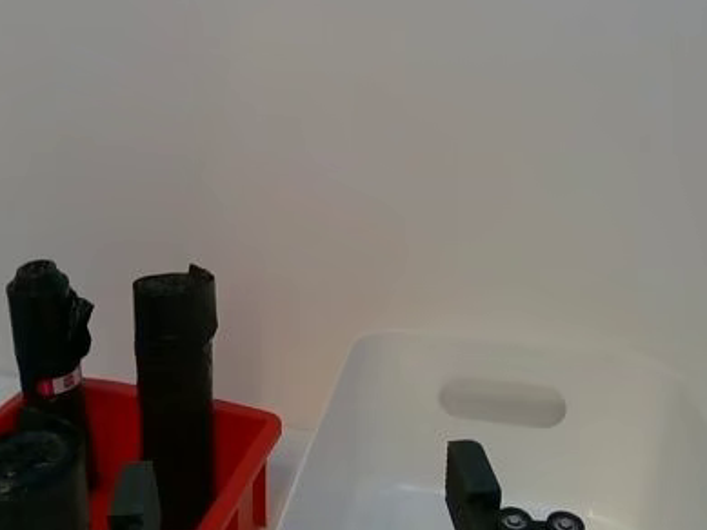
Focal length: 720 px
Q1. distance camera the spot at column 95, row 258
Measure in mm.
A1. 557 mm

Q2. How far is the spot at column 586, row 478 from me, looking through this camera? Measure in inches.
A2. 18.8 in

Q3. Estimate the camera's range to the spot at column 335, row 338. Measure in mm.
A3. 536 mm

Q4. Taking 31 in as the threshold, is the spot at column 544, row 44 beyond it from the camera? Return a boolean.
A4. false

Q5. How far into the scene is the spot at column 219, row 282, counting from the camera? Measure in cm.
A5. 54.0 cm

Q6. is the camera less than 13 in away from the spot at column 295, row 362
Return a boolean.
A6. false

